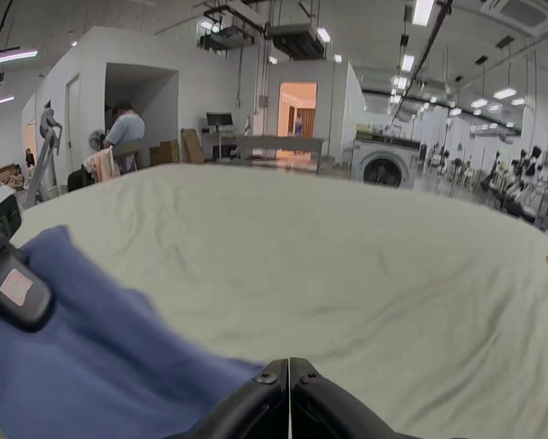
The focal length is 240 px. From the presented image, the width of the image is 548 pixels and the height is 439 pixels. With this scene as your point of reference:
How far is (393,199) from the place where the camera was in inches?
28.40

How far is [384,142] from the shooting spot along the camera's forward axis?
1.865m

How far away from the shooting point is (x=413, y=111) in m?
6.499

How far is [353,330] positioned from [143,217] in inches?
18.24

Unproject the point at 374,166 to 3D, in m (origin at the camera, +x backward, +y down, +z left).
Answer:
(-2.038, -0.501, -0.896)

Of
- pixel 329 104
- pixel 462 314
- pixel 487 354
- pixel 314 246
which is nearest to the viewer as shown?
pixel 487 354

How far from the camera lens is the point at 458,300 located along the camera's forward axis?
0.248 meters

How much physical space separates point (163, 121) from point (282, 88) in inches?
137.76

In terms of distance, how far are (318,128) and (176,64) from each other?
4154mm

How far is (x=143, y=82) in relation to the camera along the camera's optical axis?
5.064 metres

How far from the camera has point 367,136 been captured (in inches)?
75.43

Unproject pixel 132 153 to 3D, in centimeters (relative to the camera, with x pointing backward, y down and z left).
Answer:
(-204.7, -67.7, 136.2)

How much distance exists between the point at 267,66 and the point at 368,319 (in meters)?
7.717

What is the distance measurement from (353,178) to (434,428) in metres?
2.120

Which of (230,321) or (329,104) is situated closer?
(230,321)

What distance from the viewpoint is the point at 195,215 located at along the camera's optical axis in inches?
19.62

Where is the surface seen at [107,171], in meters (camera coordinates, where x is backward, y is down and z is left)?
(-1.812, -0.475, 1.475)

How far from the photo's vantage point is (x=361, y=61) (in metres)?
6.798

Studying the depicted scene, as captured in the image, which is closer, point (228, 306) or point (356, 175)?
point (228, 306)

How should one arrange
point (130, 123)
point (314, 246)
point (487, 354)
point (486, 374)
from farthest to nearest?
point (130, 123) > point (314, 246) > point (487, 354) > point (486, 374)

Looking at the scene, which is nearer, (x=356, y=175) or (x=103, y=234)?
(x=103, y=234)

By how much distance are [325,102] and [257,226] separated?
6907 millimetres

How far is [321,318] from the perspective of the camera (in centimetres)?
23.5
